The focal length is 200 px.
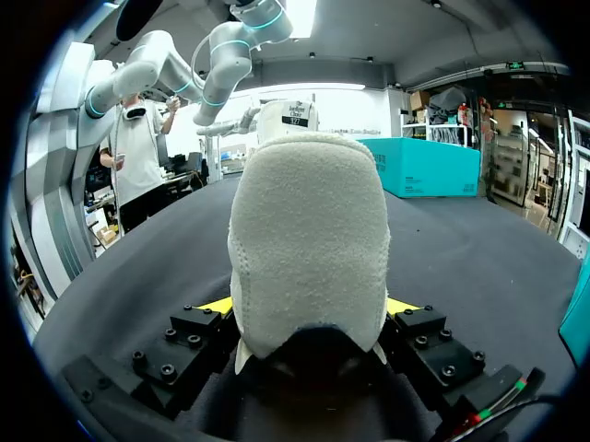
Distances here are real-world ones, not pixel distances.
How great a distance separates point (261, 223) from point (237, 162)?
4.651 meters

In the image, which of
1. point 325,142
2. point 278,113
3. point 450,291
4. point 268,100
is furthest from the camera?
point 268,100

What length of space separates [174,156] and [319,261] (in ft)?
17.906

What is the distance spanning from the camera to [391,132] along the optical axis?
4.322 meters

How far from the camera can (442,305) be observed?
123mm

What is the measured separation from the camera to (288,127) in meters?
0.180

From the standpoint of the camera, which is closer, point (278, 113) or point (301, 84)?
point (278, 113)

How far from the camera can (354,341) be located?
0.203ft

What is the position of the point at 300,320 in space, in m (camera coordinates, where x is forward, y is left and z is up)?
(0.061, 0.003, -0.032)

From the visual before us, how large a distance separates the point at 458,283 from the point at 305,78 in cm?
528.9

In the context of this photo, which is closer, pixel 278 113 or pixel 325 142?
pixel 325 142

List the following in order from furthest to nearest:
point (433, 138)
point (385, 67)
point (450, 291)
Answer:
point (385, 67)
point (433, 138)
point (450, 291)

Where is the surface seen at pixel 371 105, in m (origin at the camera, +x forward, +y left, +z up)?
(4.174, -1.608, 3.174)

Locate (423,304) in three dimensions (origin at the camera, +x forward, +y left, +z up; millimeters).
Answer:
(129, -93, -64)

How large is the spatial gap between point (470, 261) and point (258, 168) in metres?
0.239

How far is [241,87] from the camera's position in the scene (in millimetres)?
3804

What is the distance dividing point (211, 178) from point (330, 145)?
2.436m

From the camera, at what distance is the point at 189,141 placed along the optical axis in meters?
3.925

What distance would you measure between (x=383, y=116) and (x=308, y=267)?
547.5cm

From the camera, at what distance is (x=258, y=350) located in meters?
0.063

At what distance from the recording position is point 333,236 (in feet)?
0.205

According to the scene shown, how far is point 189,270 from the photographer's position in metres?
0.192

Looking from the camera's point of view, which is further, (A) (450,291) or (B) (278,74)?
(B) (278,74)
